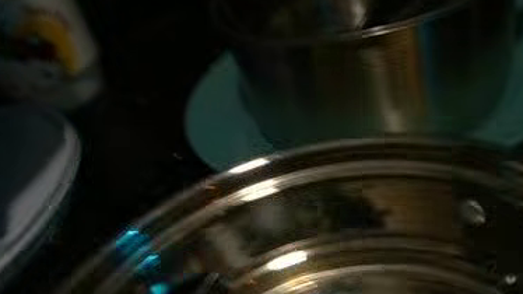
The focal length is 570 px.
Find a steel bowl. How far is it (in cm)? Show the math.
Location: (325, 77)
Endpoints: (230, 44), (513, 24)
Size in the image = √((513 - 230)² + (44 - 24)²) = 284 px
True size ≈ 13.6 cm
Distance = focal length × true size / size in the image = 570 × 13.6 / 284 = 27.3 cm
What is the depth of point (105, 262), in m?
0.19
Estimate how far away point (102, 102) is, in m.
0.41
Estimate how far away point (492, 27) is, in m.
0.26
